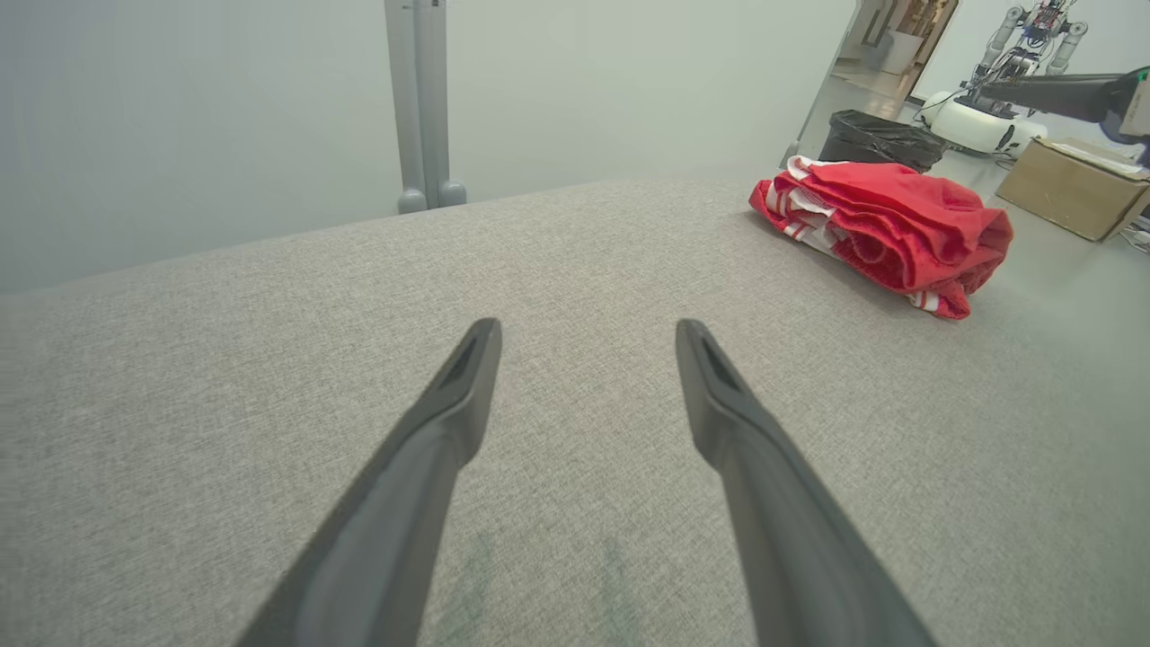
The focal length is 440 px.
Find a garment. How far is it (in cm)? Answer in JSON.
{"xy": [892, 218], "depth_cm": 31.5}
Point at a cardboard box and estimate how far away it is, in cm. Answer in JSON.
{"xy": [1044, 182], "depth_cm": 178.2}
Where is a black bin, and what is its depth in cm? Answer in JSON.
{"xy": [872, 140], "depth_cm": 104.3}
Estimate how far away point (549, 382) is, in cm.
21.8
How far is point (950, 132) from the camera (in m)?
2.451
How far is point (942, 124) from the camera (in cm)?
247.3
